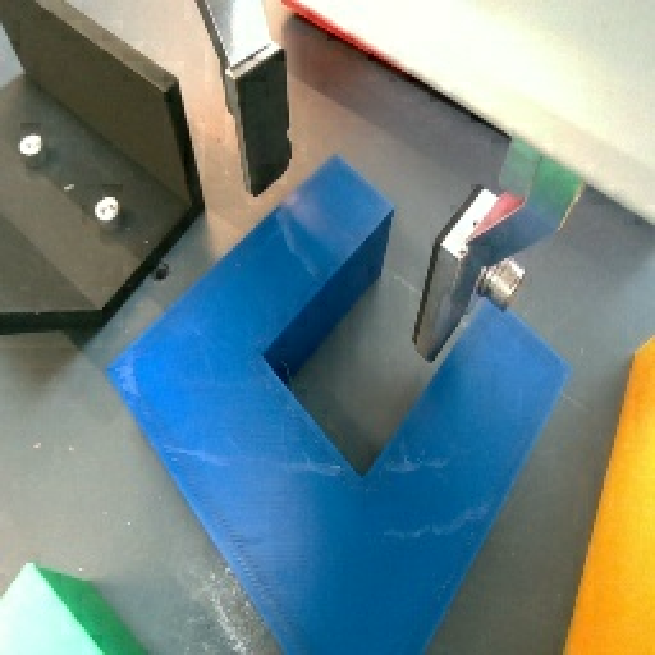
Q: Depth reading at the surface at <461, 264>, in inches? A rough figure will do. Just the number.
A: 4
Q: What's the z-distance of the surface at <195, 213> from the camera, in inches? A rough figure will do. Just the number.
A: 7
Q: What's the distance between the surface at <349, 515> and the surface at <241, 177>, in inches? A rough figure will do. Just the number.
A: 5
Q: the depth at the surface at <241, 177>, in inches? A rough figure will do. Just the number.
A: 7
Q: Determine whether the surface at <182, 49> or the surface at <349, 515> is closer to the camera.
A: surface at <349, 515>
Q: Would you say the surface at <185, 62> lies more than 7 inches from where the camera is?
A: Yes
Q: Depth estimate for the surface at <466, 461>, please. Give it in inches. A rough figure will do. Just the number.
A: 4
